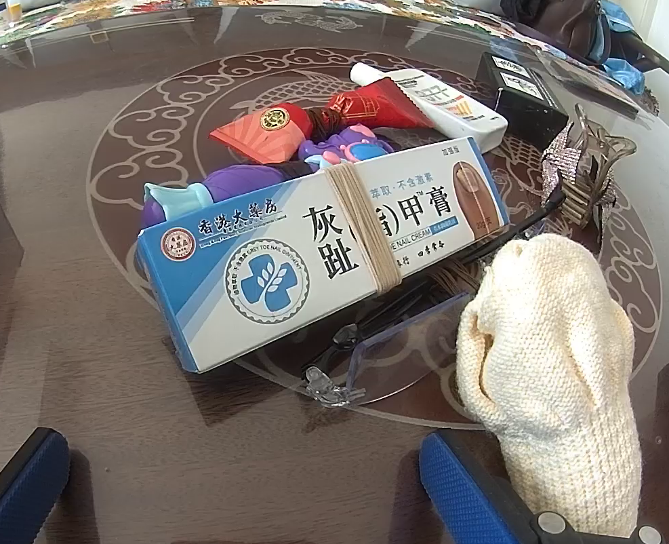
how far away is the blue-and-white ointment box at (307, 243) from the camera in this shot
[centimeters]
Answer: 12.0 centimeters
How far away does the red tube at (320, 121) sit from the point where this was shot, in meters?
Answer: 0.195 meters
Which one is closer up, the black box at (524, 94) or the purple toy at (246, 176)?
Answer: The purple toy
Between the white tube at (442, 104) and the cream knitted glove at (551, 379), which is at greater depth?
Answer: The white tube
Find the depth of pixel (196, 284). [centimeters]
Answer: 10.2 centimeters
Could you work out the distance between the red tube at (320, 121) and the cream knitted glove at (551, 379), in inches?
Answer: 6.1 inches
